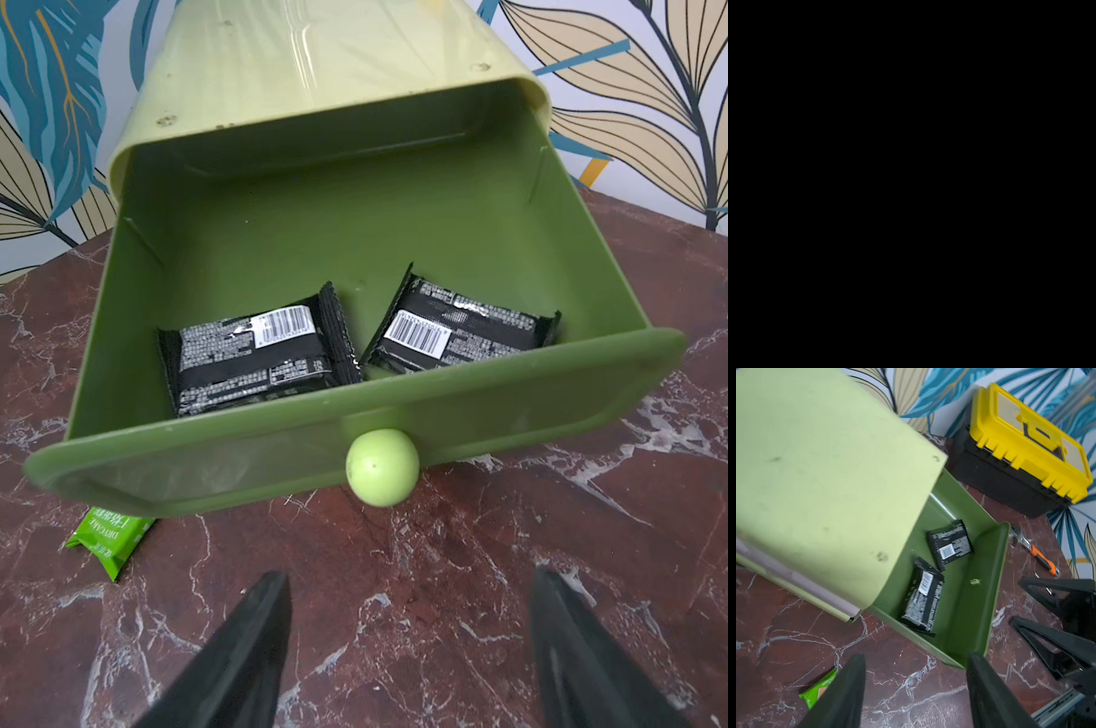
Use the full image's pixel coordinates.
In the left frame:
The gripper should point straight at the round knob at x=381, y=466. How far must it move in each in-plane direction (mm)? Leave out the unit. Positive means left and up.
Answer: [+9, +5]
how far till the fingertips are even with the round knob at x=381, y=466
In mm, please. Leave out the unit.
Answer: 35
